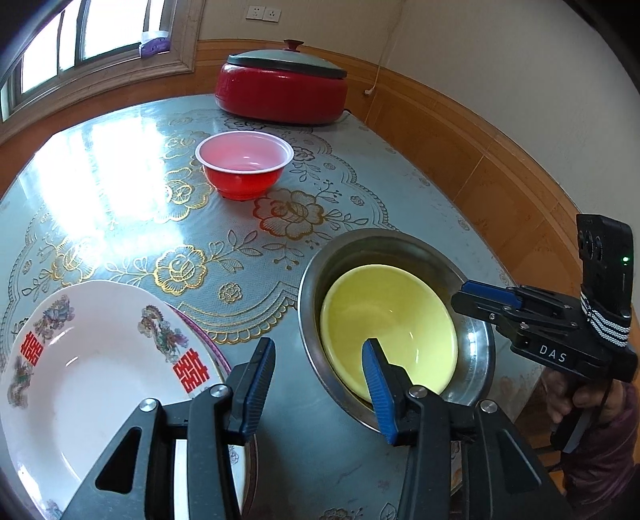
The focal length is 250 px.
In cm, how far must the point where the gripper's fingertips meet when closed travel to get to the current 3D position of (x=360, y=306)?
9.7

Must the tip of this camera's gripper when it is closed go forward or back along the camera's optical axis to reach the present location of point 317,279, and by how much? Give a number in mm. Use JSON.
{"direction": "forward", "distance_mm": 40}

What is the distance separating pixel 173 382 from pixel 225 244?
15.3 centimetres

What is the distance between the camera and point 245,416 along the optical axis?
70 millimetres

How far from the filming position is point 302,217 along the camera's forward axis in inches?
11.32

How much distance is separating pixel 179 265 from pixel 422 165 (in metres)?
1.341

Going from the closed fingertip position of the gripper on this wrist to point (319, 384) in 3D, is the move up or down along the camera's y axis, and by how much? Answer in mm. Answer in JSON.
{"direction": "down", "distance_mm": 49}

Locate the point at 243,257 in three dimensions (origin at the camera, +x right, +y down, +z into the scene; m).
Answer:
(-0.074, -0.022, 0.234)

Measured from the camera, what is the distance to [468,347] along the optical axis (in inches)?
7.28

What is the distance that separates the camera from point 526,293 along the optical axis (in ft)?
0.532

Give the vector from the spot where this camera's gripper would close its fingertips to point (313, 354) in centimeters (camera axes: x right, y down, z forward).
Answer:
(-0.3, 0.9, 0.7)

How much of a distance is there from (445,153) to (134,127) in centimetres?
128.4

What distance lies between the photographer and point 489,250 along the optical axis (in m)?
0.376

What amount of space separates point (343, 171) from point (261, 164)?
0.146m

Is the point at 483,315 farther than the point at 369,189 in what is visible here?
No

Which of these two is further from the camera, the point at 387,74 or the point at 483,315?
the point at 387,74

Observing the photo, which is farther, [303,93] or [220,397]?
[303,93]

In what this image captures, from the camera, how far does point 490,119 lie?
0.726 m

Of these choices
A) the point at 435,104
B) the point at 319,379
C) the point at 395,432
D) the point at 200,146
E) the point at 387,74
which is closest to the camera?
the point at 395,432

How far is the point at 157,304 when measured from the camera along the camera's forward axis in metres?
0.131

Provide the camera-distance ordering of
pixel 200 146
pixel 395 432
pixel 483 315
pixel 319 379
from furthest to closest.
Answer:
1. pixel 200 146
2. pixel 483 315
3. pixel 319 379
4. pixel 395 432

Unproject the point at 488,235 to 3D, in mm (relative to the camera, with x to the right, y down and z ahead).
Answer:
(793, -201, 935)

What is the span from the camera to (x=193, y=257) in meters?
0.218

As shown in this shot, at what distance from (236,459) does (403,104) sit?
1.618 meters

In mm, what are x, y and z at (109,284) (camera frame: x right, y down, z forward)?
(-146, 4, 126)

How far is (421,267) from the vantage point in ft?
0.750

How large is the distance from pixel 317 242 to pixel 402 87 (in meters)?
1.451
